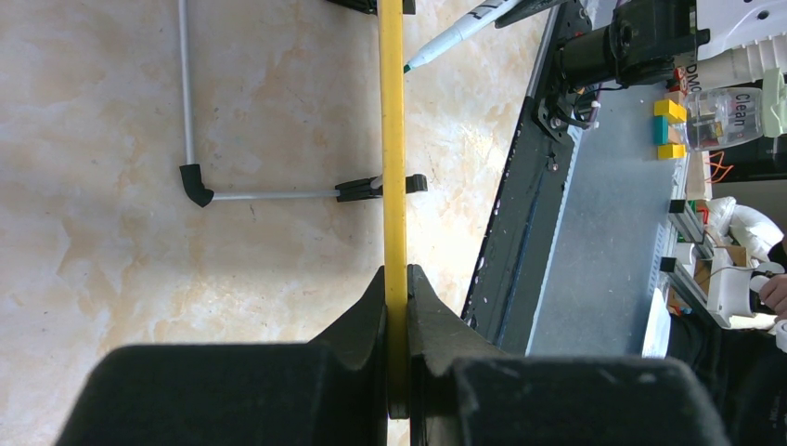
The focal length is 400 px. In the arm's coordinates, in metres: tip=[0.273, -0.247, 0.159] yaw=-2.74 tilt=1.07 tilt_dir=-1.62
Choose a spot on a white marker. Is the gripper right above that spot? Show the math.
White marker: pixel (473, 25)
Spot straight below the gripper: (261, 258)
Offset right in the picture ≈ 0.051 m
Offset up in the picture ≈ 0.116 m
Picture right, in the arm's axes = (cos(yaw), sin(yaw)) = (cos(-2.74), sin(-2.74)) = (-0.920, -0.391)
Picture up, in the arm's axes = (-sin(yaw), cos(yaw)) = (0.391, -0.920)
Move = offset right × picture right + offset up × picture up = 0.051 × (-0.920, -0.391) + 0.116 × (0.391, -0.920) = (-0.002, -0.127) m
Goal = tip + move = (0.273, -0.247) + (-0.002, -0.127) = (0.271, -0.374) m
Distance to move = √((-0.002)² + (-0.127)²) = 0.127 m
Lined up (within 0.02 m)? 0.127 ≥ 0.02, so no
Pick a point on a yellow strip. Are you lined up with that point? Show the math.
Yellow strip: pixel (392, 178)
Spot straight below the gripper: (261, 258)
Offset right in the picture ≈ -0.030 m (measured in the arm's xy plane; from this camera angle, the point appears right of the landing spot)
Offset up in the picture ≈ 0.029 m
Picture right, in the arm's axes = (cos(yaw), sin(yaw)) = (cos(-2.74), sin(-2.74)) = (-0.920, -0.391)
Picture up, in the arm's axes = (-sin(yaw), cos(yaw)) = (0.391, -0.920)
Move = offset right × picture right + offset up × picture up = -0.030 × (-0.920, -0.391) + 0.029 × (0.391, -0.920) = (0.039, -0.015) m
Goal = tip + move = (0.273, -0.247) + (0.039, -0.015) = (0.312, -0.262) m
Distance to move = √(0.039² + (-0.015)²) = 0.042 m
Lined up (within 0.02 m)? 0.042 ≥ 0.02, so no
